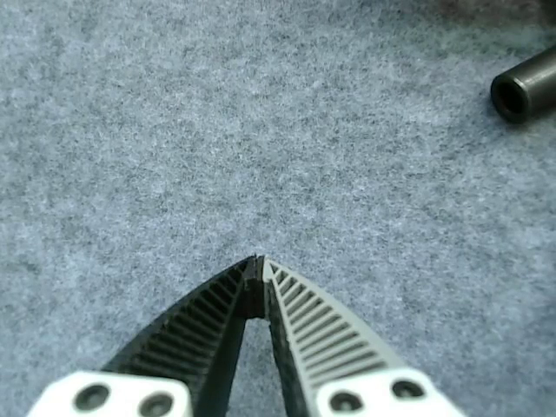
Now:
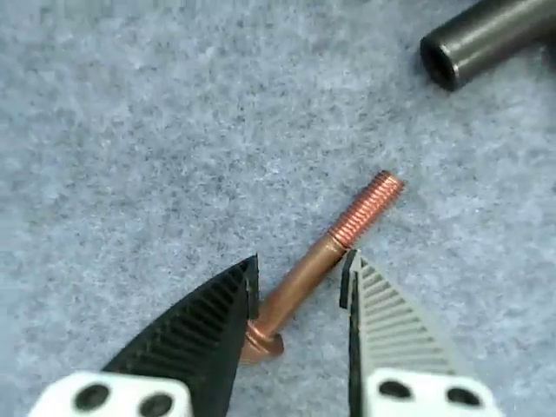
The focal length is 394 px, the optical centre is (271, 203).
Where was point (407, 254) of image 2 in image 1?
[489, 283]
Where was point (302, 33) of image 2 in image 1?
[392, 77]
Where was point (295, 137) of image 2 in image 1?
[382, 160]
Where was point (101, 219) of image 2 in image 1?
[196, 218]
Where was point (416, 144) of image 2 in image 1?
[494, 174]
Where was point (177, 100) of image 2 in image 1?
[282, 121]
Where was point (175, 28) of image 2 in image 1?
[289, 67]
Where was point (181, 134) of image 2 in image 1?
[282, 148]
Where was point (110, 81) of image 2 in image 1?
[230, 102]
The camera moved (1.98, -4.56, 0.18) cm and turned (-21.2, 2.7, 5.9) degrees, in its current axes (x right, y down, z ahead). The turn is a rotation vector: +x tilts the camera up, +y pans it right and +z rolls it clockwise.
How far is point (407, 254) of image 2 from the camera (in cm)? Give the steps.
In image 1: (489, 283)
Lens distortion: small
Without the rotation = (489, 283) rotated by (21.2, -2.7, -5.9) degrees = (466, 114)
Disparity in y = 114 - 254 = -140 px
Pixels from centre = 114 - 203 = -89 px
Depth = (focal length * move down - pixels from centre * move ahead) / disparity = (394 * (-4.56) - (-89) * 0.18) / (-140) = (-1796.64 - (-16.02)) / (-140) = -1780.62 / (-140) = 12.7 cm
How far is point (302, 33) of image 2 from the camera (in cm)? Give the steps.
In image 1: (392, 77)
Lens distortion: small
Without the rotation = (392, 77) rotated by (21.2, -2.7, -5.9) degrees = (372, -126)
Disparity in y = -126 - 33 = -159 px
Pixels from centre = -126 - 203 = -329 px
Depth = (focal length * move down - pixels from centre * move ahead) / disparity = (394 * (-4.56) - (-329) * 0.18) / (-159) = (-1796.64 - (-59.22)) / (-159) = -1737.42 / (-159) = 10.9 cm
